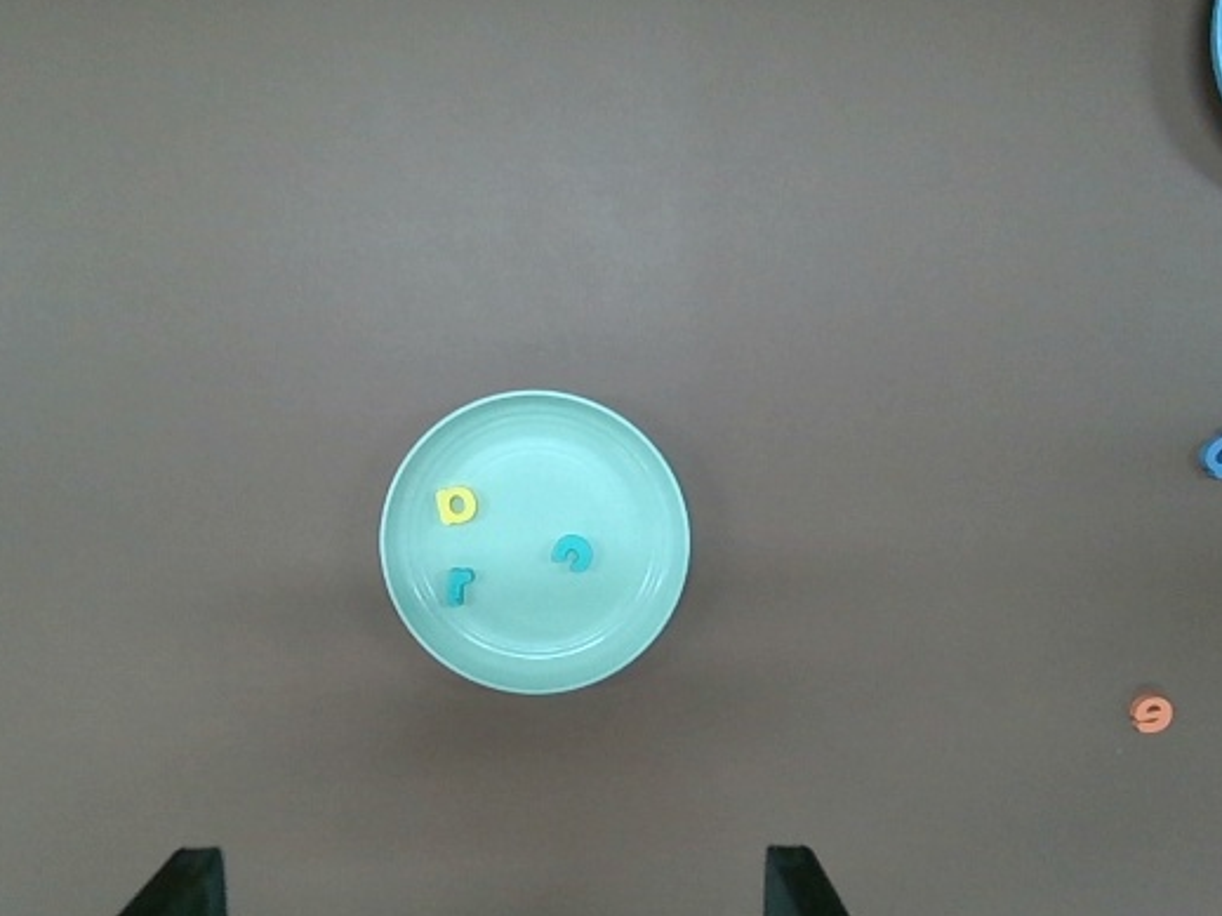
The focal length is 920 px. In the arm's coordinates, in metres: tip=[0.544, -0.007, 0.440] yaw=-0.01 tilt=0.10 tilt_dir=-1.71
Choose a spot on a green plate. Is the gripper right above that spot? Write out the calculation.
Green plate: at (535, 523)
Where the gripper would land: (549, 490)
Offset right in the image ≈ -0.010 m
Offset up in the image ≈ -0.021 m
Image right, in the arm's axes = (cos(yaw), sin(yaw)) = (cos(-0.01), sin(-0.01)) = (1.000, -0.010)
Image up, in the arm's axes = (-sin(yaw), cos(yaw)) = (0.010, 1.000)
Move = offset right · image right + offset up · image up = -0.010 · (1.000, -0.010) + (-0.021) · (0.010, 1.000) = (-0.010, -0.021) m
Goal = tip + move = (0.544, -0.007) + (-0.010, -0.021) = (0.534, -0.028) m
Distance to move = √((-0.010)² + (-0.021)²) = 0.023 m
Lined up (within 0.02 m)? 0.023 ≥ 0.02, so no
